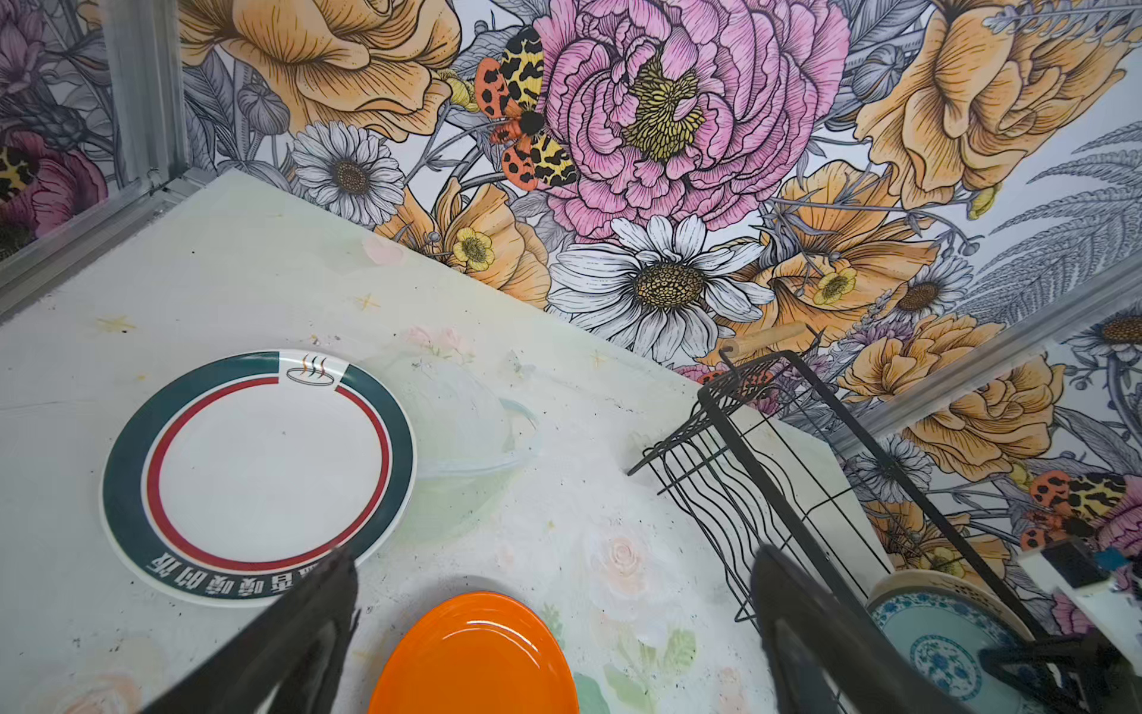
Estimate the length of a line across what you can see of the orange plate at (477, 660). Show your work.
True span: about 12.7 cm
Opposite edges: (394, 653), (561, 653)
Span in the image = 561 - 394 = 167 px
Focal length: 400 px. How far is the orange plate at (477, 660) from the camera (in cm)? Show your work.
Depth = focal length * true span / span in the image = 400 * 12.7 / 167 = 30.4 cm
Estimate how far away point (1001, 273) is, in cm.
59.8
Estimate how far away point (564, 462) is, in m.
0.46
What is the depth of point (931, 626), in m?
0.45
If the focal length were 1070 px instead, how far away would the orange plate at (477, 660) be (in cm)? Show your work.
Depth = focal length * true span / span in the image = 1070 * 12.7 / 167 = 81.4 cm
